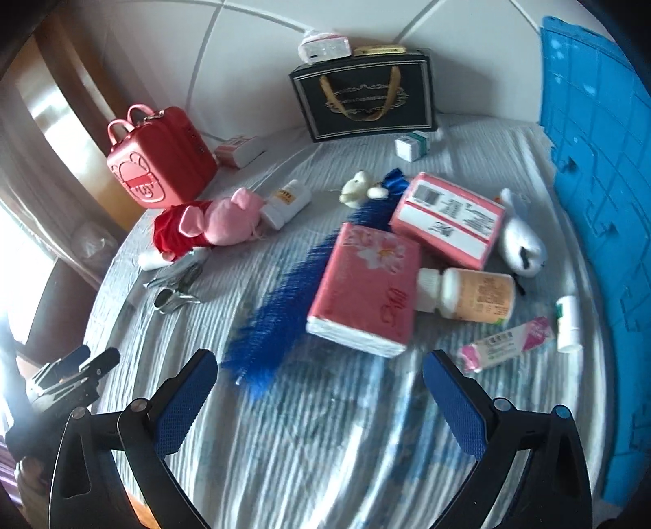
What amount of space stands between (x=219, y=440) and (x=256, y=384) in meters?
0.088

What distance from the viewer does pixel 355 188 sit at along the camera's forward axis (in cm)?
33.3

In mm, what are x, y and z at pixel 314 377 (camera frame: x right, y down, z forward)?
(-6, 105, 251)

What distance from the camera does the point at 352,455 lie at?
0.196 meters

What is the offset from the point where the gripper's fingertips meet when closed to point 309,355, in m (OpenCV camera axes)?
(-0.013, 0.049, 0.136)

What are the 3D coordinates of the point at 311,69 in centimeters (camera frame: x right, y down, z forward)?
(-1.8, -40.1, 35.9)

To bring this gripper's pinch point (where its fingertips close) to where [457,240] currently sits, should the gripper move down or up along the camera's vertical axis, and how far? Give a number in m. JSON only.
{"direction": "up", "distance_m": 0.076}

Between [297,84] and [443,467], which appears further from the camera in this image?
[297,84]

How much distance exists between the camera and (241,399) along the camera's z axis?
10.06 inches

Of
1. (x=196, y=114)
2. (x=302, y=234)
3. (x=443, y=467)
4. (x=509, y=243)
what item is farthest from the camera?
(x=196, y=114)

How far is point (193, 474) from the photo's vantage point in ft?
0.693

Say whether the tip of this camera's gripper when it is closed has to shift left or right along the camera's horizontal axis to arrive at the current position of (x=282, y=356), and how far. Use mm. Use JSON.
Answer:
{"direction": "left", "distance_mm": 42}

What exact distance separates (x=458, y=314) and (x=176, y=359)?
0.365 m

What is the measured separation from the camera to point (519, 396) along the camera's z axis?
171 mm

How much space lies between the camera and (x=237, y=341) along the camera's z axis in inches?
11.05

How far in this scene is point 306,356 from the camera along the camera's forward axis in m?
0.265

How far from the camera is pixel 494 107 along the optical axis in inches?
16.25

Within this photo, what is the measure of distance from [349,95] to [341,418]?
533 millimetres

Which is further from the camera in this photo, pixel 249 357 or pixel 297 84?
pixel 297 84

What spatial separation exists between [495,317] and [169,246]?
0.451 m

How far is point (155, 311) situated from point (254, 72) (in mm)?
605

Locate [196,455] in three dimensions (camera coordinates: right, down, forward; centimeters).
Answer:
(-15.5, 22.1, 22.6)

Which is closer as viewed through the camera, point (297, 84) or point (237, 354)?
point (237, 354)

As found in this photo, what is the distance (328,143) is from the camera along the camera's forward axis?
1.627 feet

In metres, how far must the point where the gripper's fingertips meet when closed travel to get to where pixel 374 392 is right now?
0.133

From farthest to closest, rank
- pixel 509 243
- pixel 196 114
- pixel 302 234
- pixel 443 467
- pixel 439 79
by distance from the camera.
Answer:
pixel 196 114, pixel 439 79, pixel 302 234, pixel 509 243, pixel 443 467

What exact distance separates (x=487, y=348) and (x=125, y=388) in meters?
0.527
